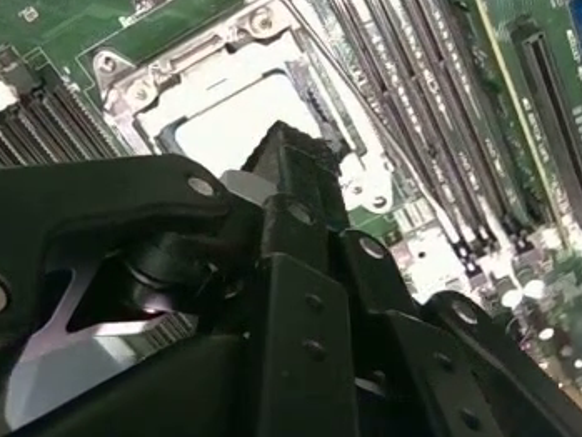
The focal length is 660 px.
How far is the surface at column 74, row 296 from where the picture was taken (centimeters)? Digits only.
9.8
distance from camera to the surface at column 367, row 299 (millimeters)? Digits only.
112
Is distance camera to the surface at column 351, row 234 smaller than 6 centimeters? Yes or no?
No
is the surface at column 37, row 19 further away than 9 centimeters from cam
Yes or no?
Yes
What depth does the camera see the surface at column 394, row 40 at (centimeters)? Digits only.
21.7
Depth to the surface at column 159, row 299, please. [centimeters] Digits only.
11.1
